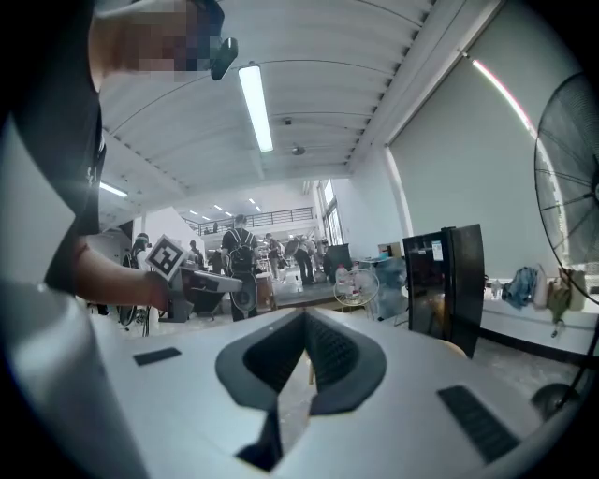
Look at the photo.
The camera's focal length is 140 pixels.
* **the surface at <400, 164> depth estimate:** 181 centimeters
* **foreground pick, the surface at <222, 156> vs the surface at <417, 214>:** the surface at <417, 214>
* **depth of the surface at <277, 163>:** 267 centimeters
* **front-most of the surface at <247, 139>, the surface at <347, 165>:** the surface at <247, 139>
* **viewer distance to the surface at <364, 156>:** 243 centimeters
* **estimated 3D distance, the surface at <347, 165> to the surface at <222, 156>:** 265 centimeters
